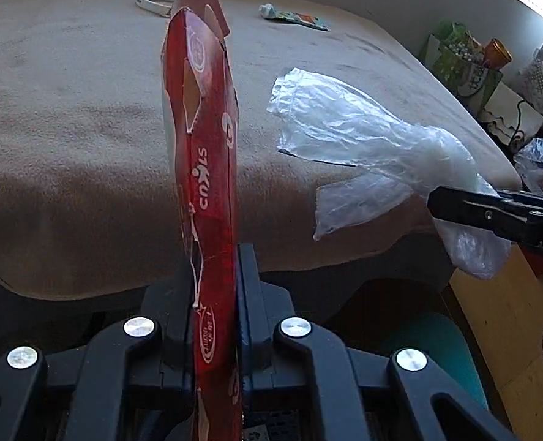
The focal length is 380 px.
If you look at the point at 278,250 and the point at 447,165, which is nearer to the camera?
the point at 447,165

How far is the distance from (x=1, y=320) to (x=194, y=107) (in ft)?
1.053

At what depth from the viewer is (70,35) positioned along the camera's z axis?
304 millimetres

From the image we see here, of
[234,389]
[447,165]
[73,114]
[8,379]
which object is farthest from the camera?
[73,114]

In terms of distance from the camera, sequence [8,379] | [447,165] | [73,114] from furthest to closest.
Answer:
[73,114], [447,165], [8,379]

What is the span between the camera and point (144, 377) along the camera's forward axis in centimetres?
7.1

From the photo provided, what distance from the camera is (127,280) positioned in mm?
250

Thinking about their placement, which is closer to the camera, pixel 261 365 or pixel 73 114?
pixel 261 365

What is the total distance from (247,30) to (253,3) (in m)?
0.124

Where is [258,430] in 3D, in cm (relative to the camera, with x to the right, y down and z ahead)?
(-0.9, 35.8, 57.2)

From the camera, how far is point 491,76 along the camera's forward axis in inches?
31.42

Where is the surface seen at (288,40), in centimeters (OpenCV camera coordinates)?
(2.5, -22.0, 43.0)

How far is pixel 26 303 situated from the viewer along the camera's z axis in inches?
10.58

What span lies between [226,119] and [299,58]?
34.2 cm

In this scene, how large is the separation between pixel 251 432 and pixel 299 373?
59.2 centimetres

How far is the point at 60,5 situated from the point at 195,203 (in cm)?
42.1

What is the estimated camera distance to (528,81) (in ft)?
3.270

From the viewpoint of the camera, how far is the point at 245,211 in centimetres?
25.9

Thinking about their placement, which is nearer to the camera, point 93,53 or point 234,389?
point 234,389

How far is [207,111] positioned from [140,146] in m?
0.167

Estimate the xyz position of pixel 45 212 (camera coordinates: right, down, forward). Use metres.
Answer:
(-0.139, -0.001, 0.205)

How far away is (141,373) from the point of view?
7.2cm

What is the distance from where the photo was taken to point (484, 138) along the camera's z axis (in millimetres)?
448
